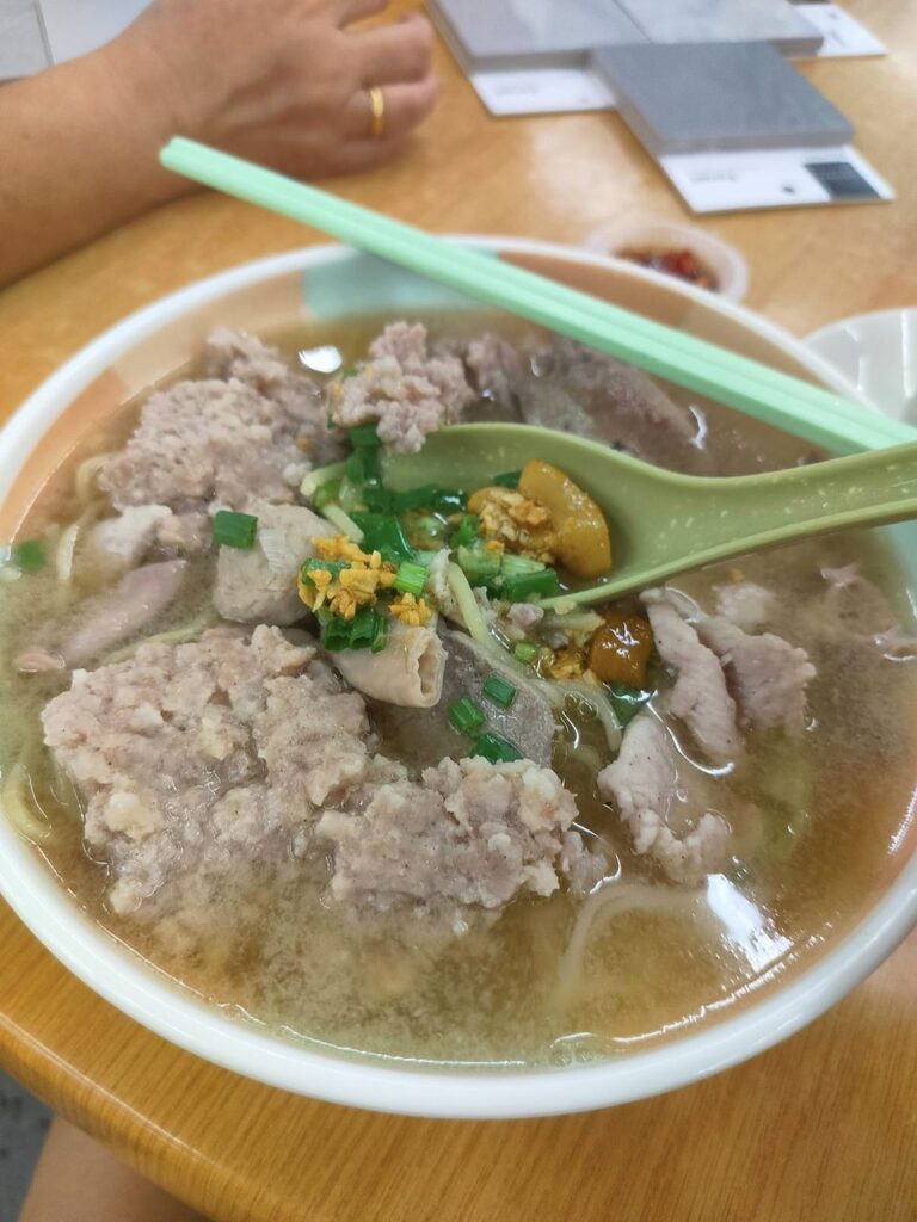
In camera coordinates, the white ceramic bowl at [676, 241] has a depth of 13.3 inches.
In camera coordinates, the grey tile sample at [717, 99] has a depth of 15.0 inches.
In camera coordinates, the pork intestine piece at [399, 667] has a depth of 8.3 inches.
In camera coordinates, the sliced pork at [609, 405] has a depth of 10.1 inches.
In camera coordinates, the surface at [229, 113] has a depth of 13.2 inches.
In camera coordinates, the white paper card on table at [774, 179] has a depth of 14.5 inches.
